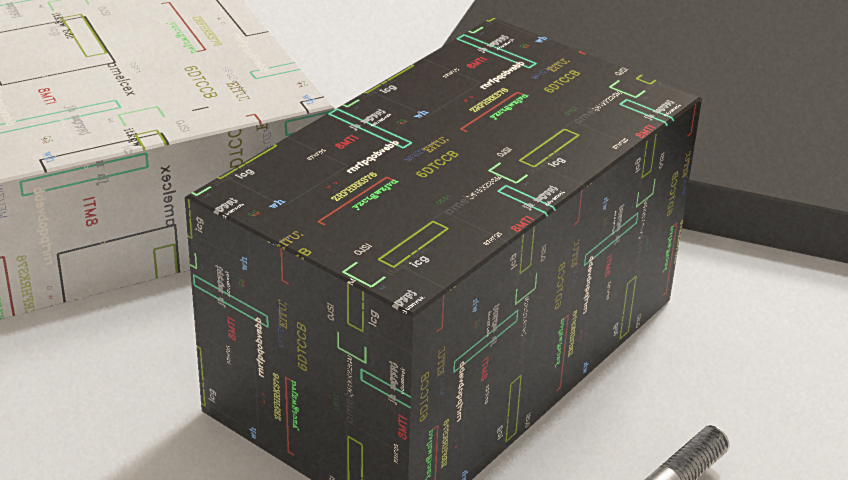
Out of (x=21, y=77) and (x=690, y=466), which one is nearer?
(x=690, y=466)

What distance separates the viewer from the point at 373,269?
0.38 m

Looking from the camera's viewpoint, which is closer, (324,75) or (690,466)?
(690,466)

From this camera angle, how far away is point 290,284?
15.59 inches

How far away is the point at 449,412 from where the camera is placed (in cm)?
40.6

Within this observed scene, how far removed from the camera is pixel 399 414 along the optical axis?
0.39 metres

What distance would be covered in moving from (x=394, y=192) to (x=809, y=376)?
158mm

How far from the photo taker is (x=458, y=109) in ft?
1.48

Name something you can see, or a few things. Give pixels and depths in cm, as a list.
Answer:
- box (438, 257): 38.8 cm

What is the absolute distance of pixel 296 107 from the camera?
0.50 meters

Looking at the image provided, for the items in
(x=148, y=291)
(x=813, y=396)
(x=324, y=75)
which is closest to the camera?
(x=813, y=396)

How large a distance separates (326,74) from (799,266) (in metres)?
0.22

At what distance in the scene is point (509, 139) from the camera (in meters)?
0.44

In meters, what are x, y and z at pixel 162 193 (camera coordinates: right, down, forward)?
(-0.086, -0.015, 0.491)

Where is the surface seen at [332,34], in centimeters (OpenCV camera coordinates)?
(-4.0, -9.1, 65.6)

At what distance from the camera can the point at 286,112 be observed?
1.636ft

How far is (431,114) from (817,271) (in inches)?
6.47

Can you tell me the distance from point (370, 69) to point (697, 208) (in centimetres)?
16.7
